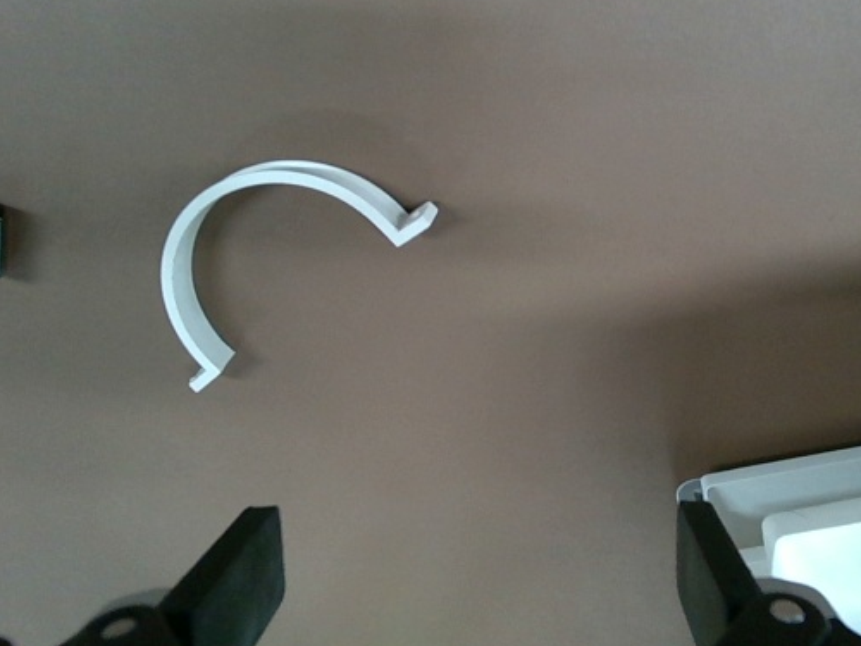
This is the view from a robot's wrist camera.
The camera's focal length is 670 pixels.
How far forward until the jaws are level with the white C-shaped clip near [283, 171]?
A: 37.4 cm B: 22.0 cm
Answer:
B
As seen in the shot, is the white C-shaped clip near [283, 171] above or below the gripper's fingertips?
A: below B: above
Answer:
B
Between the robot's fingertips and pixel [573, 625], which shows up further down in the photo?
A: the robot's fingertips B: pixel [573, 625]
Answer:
B
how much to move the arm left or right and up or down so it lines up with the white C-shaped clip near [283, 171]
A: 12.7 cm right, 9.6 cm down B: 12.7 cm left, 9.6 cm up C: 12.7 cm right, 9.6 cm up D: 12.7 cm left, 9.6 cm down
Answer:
B
